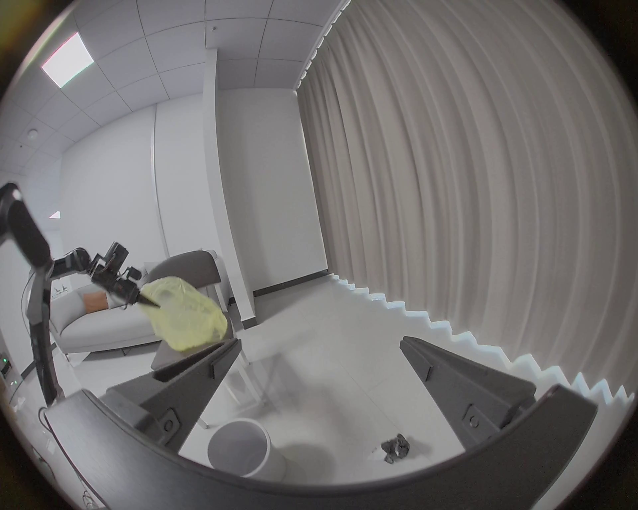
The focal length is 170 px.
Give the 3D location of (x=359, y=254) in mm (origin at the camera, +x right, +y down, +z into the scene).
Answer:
(400, -19, 1699)

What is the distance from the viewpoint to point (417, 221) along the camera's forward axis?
1027mm

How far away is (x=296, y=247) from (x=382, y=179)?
142.3 cm

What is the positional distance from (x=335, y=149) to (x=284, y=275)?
5.370ft

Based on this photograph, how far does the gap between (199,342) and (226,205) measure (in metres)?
1.192

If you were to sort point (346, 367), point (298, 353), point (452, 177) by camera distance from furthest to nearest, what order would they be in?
point (298, 353), point (346, 367), point (452, 177)

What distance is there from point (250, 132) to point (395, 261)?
2.318m

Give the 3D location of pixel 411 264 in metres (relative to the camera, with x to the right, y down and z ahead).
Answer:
(0.650, 0.061, 1.124)

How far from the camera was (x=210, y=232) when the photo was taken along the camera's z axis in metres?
1.867

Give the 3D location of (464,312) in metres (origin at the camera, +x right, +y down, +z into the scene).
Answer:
(0.840, 0.328, 0.784)

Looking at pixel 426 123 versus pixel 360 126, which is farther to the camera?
pixel 360 126

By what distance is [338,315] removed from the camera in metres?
1.443

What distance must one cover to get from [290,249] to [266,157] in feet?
4.094

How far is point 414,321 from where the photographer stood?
111.9 cm

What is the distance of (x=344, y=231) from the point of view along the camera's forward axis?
1823 millimetres

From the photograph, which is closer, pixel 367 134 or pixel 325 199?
pixel 367 134

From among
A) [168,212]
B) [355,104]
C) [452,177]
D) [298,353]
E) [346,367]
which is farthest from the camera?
[168,212]

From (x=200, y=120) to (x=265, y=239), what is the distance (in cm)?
184.2

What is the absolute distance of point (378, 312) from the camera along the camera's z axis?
136.2cm

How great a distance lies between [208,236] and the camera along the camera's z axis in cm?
186.2

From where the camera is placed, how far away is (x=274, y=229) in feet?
7.083

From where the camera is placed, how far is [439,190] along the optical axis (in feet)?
2.696

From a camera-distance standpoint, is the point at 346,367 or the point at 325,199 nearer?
the point at 346,367
